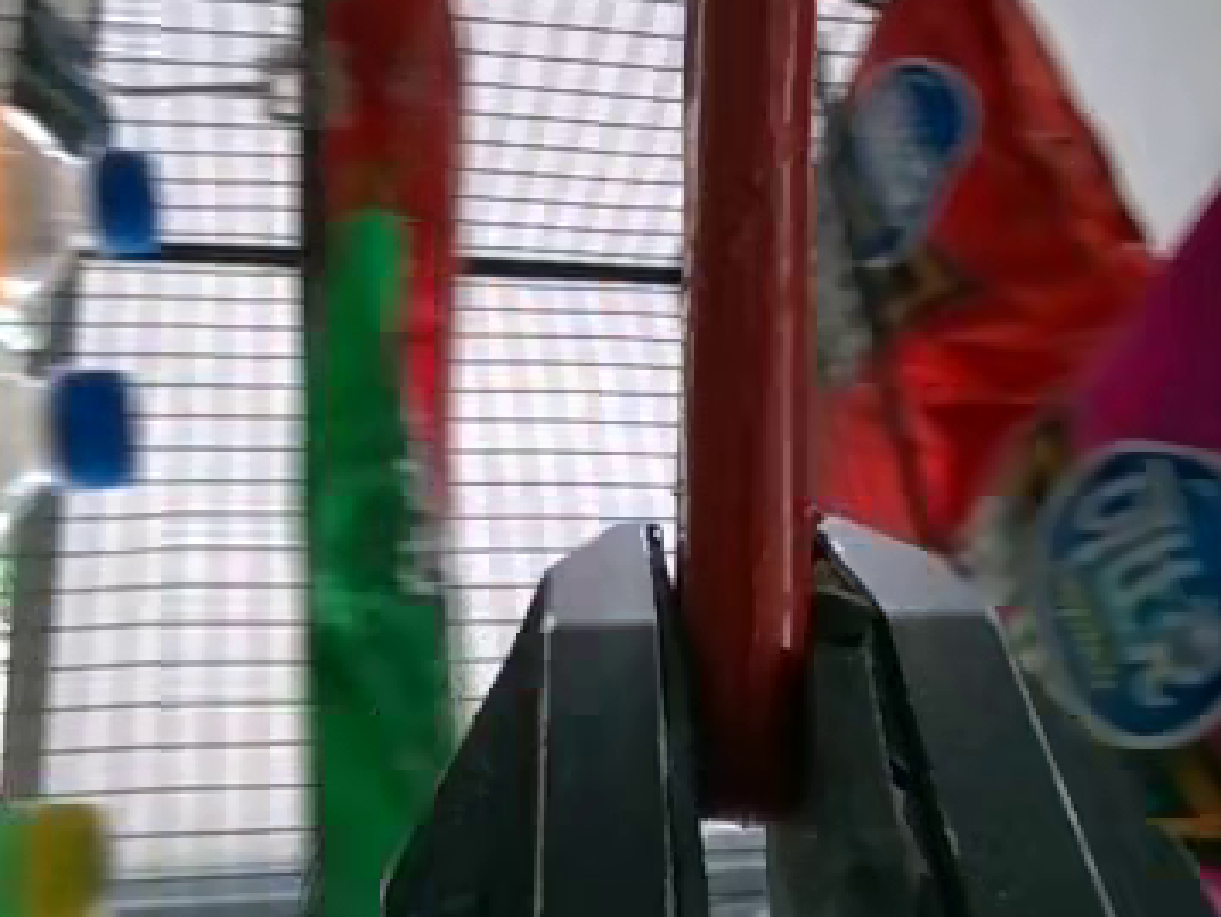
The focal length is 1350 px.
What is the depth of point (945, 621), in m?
0.079
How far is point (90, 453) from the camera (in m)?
0.318
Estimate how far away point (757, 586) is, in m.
0.077
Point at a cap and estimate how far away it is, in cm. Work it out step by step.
Location: (124, 183)
Edge pixels: (124, 148), (124, 258)
Apparent size = 258 - 148 = 110 px
Physical size ~ 3.3 cm
Depth = focal length * physical size / apparent size = 1350 * 3.3 / 110 = 40.5 cm
